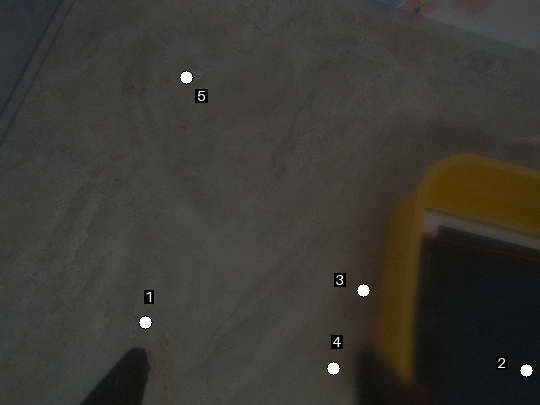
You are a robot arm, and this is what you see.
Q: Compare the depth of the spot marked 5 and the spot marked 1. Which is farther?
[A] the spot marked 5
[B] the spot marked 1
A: A
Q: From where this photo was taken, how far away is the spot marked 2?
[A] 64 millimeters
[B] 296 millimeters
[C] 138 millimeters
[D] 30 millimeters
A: B
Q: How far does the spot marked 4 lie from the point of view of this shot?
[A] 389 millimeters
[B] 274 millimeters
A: B
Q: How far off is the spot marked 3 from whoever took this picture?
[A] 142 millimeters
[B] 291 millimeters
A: B
